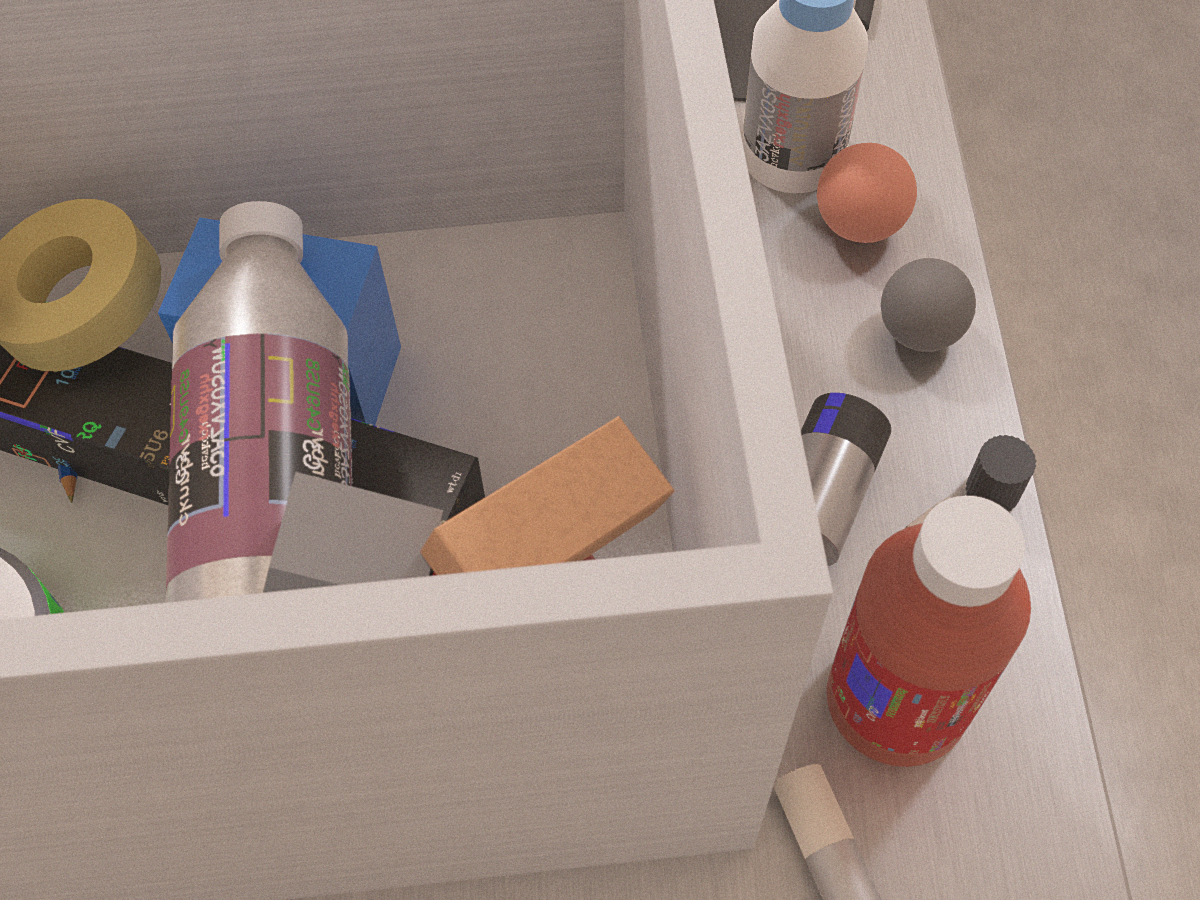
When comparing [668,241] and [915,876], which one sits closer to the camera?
[668,241]

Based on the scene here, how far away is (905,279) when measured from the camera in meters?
0.586

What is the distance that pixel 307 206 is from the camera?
0.620 metres

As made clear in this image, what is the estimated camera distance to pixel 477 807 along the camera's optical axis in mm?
429

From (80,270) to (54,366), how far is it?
98mm

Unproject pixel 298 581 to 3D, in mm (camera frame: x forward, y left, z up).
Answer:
(417, 87, -38)

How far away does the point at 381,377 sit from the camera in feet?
1.932

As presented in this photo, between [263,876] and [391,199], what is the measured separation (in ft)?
0.954

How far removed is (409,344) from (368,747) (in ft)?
0.883

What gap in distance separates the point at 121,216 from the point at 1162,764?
117.9cm

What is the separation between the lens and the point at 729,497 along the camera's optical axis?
0.371 m

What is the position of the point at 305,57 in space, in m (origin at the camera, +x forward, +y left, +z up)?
(0.547, 0.112, 0.149)

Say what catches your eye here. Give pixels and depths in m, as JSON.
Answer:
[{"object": "block", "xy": [347, 537], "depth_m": 0.423}, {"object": "battery", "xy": [842, 461], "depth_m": 0.547}]

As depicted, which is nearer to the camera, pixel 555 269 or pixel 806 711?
pixel 806 711

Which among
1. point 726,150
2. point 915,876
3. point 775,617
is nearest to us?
point 775,617

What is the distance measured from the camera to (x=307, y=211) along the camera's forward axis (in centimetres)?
62.3

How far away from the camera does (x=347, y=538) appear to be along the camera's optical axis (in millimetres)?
422

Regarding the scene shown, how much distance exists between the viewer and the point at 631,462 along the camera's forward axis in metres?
0.439
